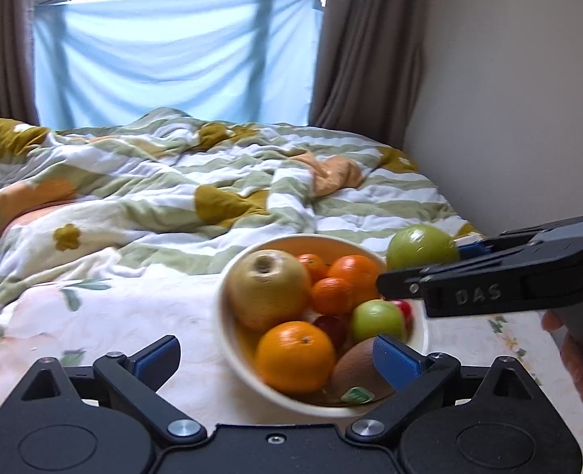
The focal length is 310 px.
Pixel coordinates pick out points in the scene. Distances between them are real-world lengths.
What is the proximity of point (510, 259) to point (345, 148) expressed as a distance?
1032 mm

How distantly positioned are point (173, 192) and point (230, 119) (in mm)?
834

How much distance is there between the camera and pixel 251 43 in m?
1.172

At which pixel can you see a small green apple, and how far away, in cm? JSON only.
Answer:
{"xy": [376, 320], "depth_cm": 23.3}

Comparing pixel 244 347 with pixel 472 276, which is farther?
pixel 244 347

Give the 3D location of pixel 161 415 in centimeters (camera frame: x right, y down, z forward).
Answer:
(-3.0, 4.1, 6.0)

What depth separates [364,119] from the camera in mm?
1351

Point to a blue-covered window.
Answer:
[175,55]

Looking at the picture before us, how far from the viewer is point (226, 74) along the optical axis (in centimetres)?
123.2

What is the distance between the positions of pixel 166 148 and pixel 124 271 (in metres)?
0.504

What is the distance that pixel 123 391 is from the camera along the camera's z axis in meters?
0.067

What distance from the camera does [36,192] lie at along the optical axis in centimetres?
57.5

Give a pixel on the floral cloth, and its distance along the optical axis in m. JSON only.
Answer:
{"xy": [108, 310], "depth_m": 0.257}

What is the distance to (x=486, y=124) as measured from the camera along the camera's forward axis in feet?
2.803

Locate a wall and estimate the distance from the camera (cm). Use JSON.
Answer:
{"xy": [505, 100], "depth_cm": 75.5}

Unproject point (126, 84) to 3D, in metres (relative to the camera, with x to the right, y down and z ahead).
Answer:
(-0.710, -0.696, 1.118)

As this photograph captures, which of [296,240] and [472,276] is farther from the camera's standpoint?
[296,240]

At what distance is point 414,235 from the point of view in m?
0.207

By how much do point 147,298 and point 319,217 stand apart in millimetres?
542

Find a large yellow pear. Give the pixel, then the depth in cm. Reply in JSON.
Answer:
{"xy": [268, 289], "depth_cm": 23.5}

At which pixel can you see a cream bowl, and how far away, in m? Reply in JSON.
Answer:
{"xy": [234, 342], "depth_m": 0.232}

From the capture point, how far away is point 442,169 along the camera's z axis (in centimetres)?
111.1

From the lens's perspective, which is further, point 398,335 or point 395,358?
point 398,335
